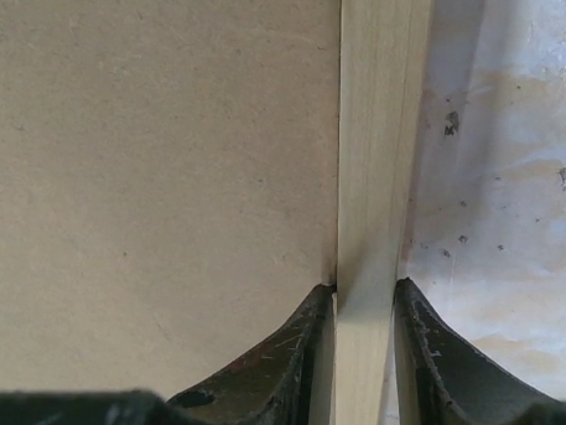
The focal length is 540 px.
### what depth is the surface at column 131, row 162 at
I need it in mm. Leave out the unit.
143

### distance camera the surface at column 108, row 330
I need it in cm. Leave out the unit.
20.5

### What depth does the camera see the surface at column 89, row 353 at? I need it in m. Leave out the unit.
0.222

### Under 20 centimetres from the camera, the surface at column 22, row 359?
No

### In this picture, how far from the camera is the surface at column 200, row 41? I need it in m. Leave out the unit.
0.114

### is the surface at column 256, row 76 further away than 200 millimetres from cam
No

